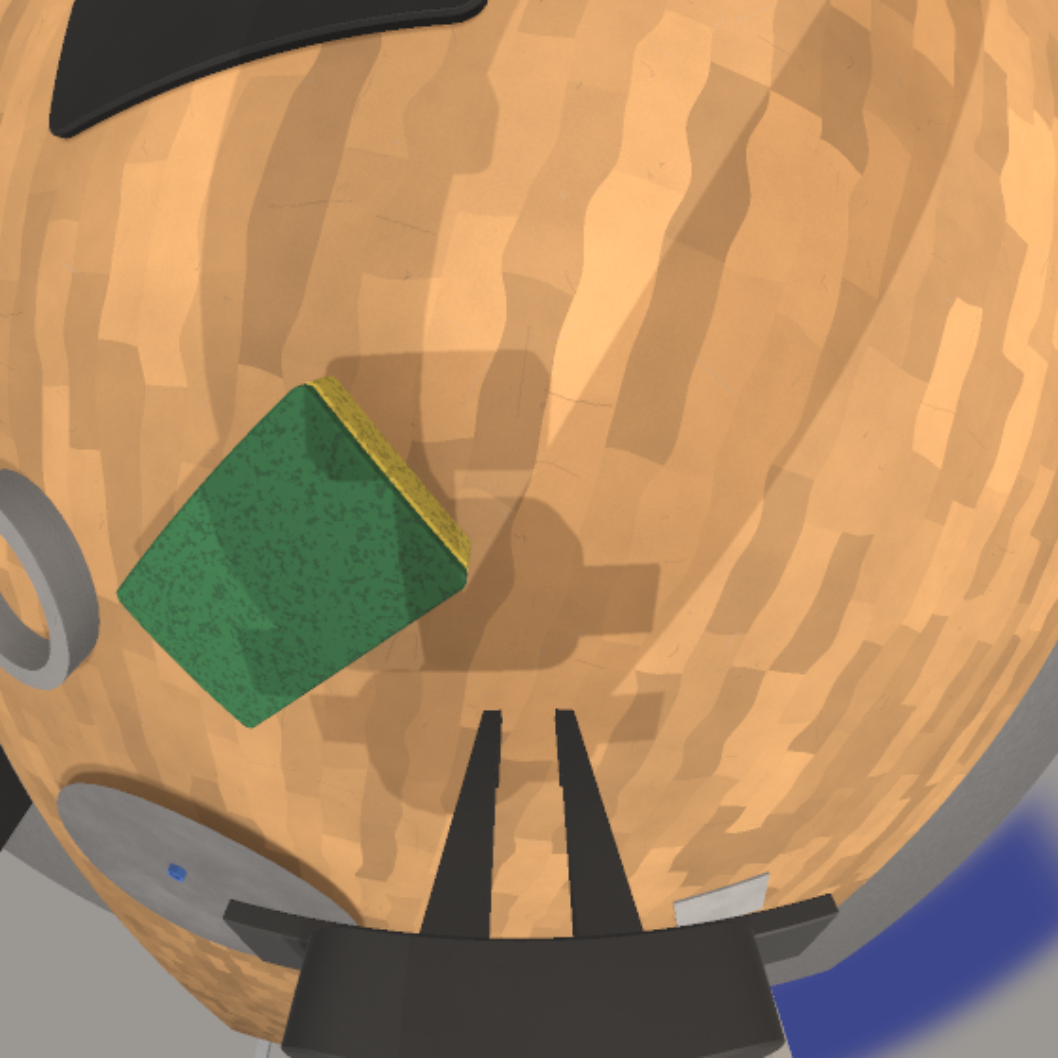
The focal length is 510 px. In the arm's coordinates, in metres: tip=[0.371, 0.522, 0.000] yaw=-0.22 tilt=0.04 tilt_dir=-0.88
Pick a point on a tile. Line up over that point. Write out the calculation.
Tile: pixel (722, 902)
Spot straight below the gripper: (525, 667)
Offset right in the picture ≈ 0.133 m
Offset up in the picture ≈ -0.224 m
Picture right, in the arm's axes = (cos(yaw), sin(yaw)) = (cos(-0.22), sin(-0.22)) = (0.976, -0.218)
Picture up, in the arm's axes = (-sin(yaw), cos(yaw)) = (0.218, 0.976)
Move = offset right × picture right + offset up × picture up = 0.133 × (0.976, -0.218) + (-0.224) × (0.218, 0.976) = (0.081, -0.248) m
Target = tip + move = (0.371, 0.522) + (0.081, -0.248) = (0.452, 0.274) m
Length of the move = √(0.081² + (-0.248)²) = 0.261 m
Lined up before the move (within 0.02 m)? 0.261 ≥ 0.02, so no
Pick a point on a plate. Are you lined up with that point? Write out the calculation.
Plate: pixel (206, 870)
Spot straight below the gripper: (525, 667)
Offset right in the picture ≈ -0.209 m
Offset up in the picture ≈ -0.183 m
Picture right, in the arm's axes = (cos(yaw), sin(yaw)) = (cos(-0.22), sin(-0.22)) = (0.976, -0.218)
Picture up, in the arm's axes = (-sin(yaw), cos(yaw)) = (0.218, 0.976)
Move = offset right × picture right + offset up × picture up = -0.209 × (0.976, -0.218) + (-0.183) × (0.218, 0.976) = (-0.244, -0.133) m
Target = tip + move = (0.371, 0.522) + (-0.244, -0.133) = (0.127, 0.389) m
Length of the move = √((-0.244)² + (-0.133)²) = 0.278 m
Lined up (within 0.02 m)? 0.278 ≥ 0.02, so no
